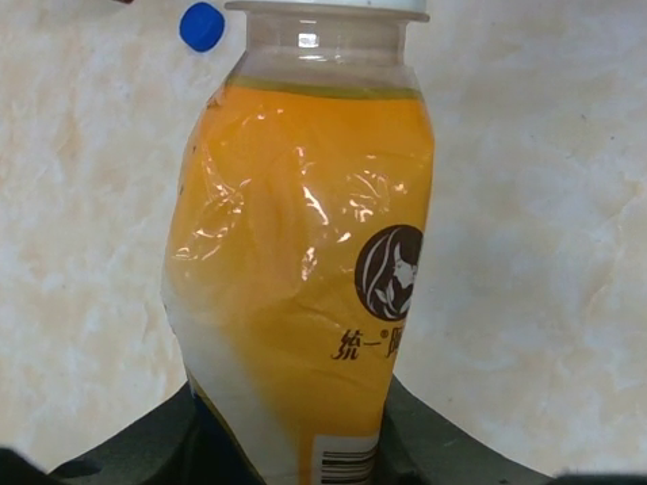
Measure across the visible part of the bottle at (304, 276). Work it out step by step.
Actual span ≈ 3.7 cm
Opposite edges: (167, 254), (410, 294)
Span in pixels = √((410 - 167)² + (294 - 254)²) = 246 px
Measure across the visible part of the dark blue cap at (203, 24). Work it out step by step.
Actual span ≈ 2.9 cm
Opposite edges: (189, 45), (214, 8)
Span in pixels = √((214 - 189)² + (45 - 8)²) = 45 px
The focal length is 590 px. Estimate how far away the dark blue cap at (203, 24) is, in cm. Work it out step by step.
Depth = focal length · actual span / span in pixels = 590 · 2.9 / 45 = 38.0 cm
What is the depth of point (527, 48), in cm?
28.1
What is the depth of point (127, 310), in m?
0.390
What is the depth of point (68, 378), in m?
0.410
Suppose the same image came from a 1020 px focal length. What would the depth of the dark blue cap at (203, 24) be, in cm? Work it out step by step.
Depth = focal length · actual span / span in pixels = 1020 · 2.9 / 45 = 65.7 cm
